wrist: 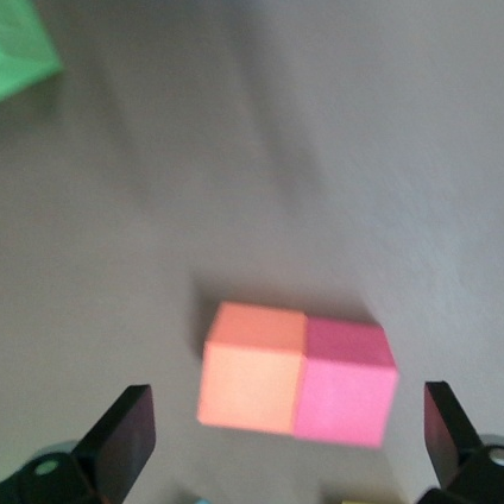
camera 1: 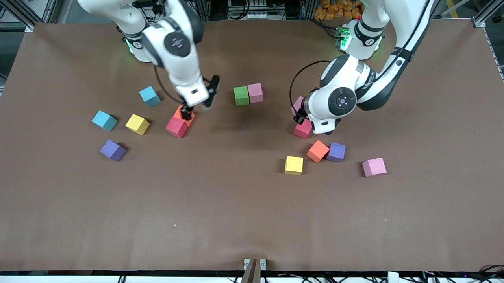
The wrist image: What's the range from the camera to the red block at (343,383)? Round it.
29cm.
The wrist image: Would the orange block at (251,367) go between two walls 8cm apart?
Yep.
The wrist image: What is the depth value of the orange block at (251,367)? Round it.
29cm.
